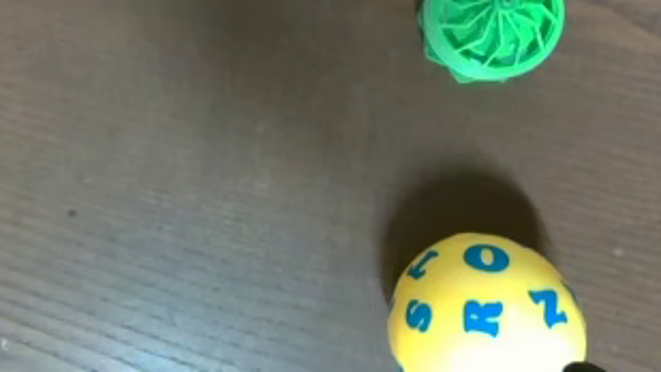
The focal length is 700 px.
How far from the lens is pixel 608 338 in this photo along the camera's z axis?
11.88 inches

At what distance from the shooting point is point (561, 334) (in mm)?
237

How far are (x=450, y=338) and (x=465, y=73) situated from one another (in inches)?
4.03

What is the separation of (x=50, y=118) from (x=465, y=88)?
174 millimetres

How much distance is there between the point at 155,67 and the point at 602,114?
0.604 feet

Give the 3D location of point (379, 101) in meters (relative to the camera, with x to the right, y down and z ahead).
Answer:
(0.019, -0.035, 0.294)

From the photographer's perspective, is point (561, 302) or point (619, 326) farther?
point (619, 326)

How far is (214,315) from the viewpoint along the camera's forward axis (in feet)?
0.938

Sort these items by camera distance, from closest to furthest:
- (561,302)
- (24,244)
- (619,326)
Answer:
(561,302) → (24,244) → (619,326)

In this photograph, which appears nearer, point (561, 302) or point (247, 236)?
point (561, 302)

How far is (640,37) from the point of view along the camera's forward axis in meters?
0.306

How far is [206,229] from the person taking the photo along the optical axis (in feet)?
0.939

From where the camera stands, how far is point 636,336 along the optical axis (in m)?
0.303

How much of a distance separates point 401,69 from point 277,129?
0.057 m

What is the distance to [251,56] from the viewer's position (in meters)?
0.289

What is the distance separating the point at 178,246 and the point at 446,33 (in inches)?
5.33

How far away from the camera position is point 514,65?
275mm

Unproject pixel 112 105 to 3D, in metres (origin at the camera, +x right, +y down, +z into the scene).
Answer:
(-0.092, -0.034, 0.283)

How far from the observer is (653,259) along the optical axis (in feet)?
0.999

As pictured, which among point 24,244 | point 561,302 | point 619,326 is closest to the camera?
point 561,302

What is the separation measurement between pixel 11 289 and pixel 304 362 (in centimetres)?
12.6

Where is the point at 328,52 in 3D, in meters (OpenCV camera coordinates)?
(-0.002, -0.056, 0.293)
